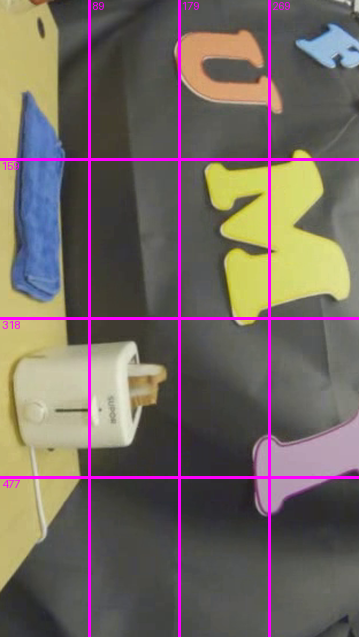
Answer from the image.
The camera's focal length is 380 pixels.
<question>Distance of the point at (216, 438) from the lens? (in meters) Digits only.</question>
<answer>0.732</answer>
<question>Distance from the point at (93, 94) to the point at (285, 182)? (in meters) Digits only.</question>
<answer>0.630</answer>
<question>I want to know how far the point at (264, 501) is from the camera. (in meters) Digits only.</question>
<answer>0.692</answer>
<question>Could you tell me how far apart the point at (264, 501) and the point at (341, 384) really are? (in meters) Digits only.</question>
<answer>0.290</answer>
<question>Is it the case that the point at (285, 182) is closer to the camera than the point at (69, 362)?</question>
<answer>no</answer>
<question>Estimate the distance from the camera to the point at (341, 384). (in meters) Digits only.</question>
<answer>0.756</answer>
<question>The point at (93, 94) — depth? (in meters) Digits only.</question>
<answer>0.878</answer>
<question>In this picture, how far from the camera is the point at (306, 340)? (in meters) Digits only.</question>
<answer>0.775</answer>
